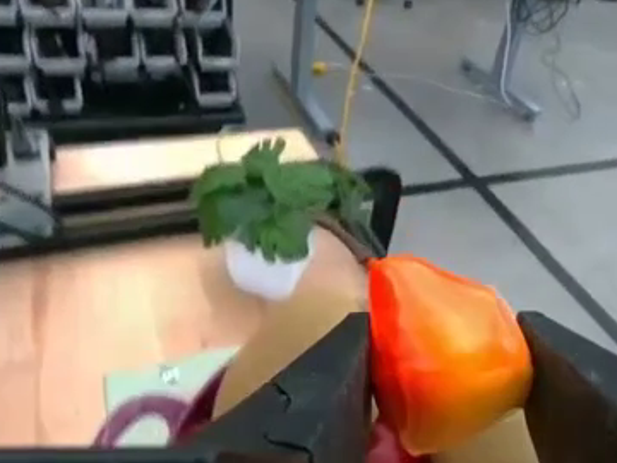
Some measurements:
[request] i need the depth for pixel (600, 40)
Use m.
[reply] about 3.96 metres
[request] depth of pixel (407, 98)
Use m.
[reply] about 2.85 metres
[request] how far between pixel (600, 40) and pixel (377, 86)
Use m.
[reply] about 2.22 metres
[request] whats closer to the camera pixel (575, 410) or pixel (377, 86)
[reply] pixel (575, 410)
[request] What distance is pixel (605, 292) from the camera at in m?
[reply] about 1.82 metres
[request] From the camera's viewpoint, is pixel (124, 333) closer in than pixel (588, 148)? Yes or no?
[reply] yes
